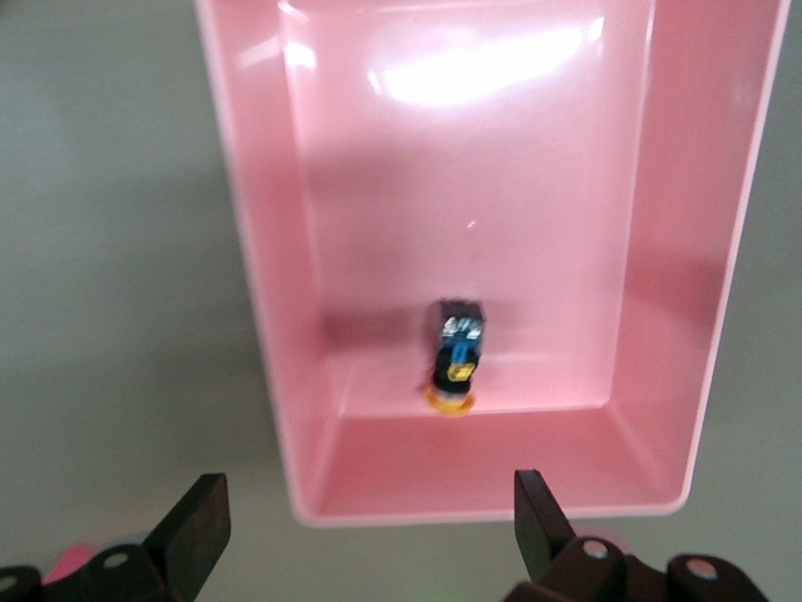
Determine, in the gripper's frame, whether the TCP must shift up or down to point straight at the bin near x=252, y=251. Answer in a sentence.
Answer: Shift up.
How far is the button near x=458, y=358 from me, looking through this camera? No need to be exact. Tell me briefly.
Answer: 34 centimeters.
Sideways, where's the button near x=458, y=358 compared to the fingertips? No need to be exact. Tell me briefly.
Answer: From here, 5 centimeters right.
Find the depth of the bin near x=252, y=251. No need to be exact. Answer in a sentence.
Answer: Its depth is about 25 centimeters.
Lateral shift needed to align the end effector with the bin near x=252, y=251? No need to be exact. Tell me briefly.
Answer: Roughly 7 centimeters left for the bin near x=252, y=251.
